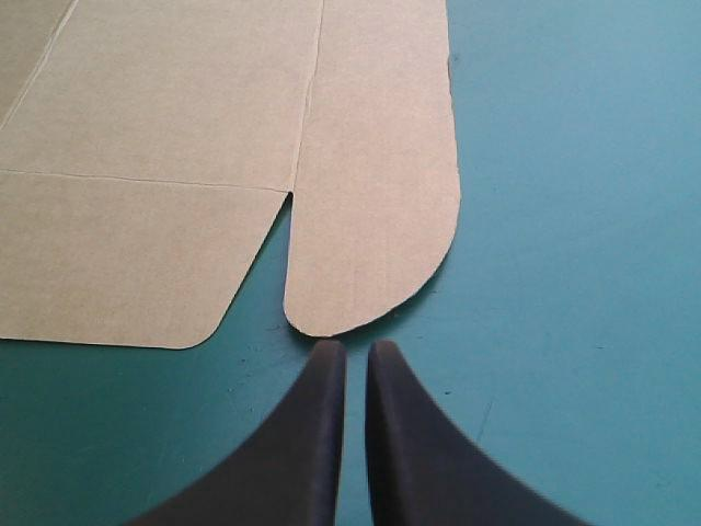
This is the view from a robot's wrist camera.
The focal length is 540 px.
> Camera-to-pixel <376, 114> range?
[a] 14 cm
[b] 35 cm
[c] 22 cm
[b] 35 cm
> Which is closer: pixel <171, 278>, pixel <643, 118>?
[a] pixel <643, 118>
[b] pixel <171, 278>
[b] pixel <171, 278>
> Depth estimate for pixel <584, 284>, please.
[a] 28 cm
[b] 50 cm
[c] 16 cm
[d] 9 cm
[a] 28 cm
